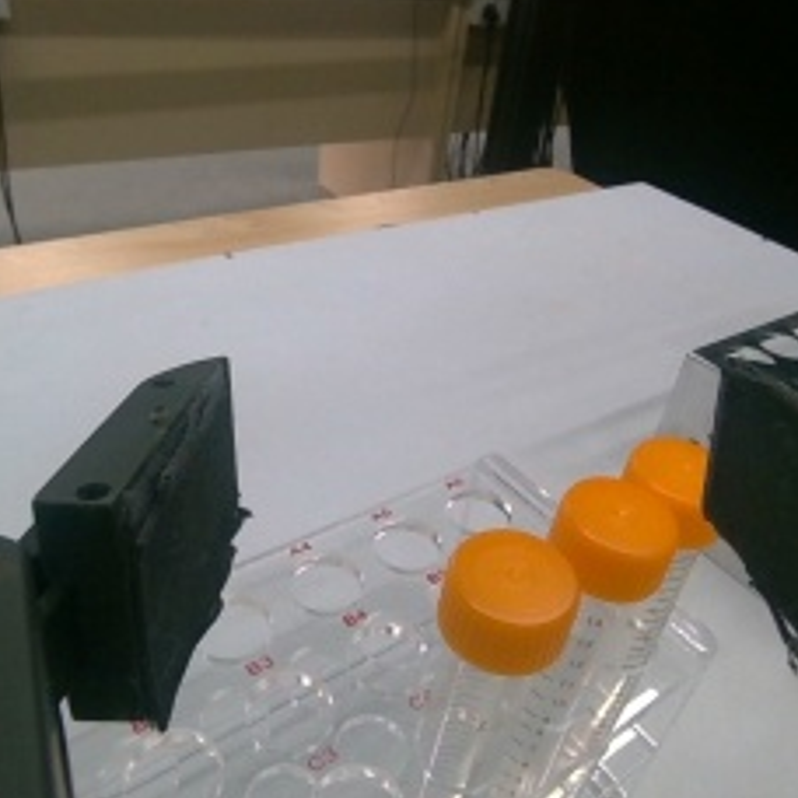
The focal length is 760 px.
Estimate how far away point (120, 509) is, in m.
0.07
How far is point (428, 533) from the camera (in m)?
0.20
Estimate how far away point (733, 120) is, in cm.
123.4
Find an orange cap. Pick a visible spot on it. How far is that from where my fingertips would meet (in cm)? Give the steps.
Where the fingertips would meet: at (462, 412), depth ≈ 11.2 cm
Orange cap: at (512, 593), depth ≈ 11.3 cm
Ahead = object depth - fingertip depth = 11.3 - 11.2 = 0.1 cm
Right of the fingertips ≈ 0.8 cm
Down from the fingertips ≈ 2.7 cm
Total distance = √(ahead² + right² + down²) = √(0.1² + 0.8² + 2.7²) = 2.8 cm
